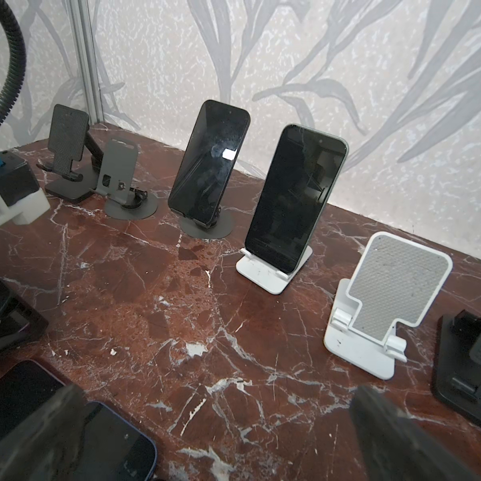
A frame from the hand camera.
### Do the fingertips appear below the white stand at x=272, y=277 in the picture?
Yes

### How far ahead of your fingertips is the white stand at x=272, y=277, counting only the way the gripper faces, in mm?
About 220 mm

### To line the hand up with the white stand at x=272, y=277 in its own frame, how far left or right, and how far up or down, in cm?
Right 6.8 cm, down 9.8 cm

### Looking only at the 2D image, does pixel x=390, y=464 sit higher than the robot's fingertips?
No

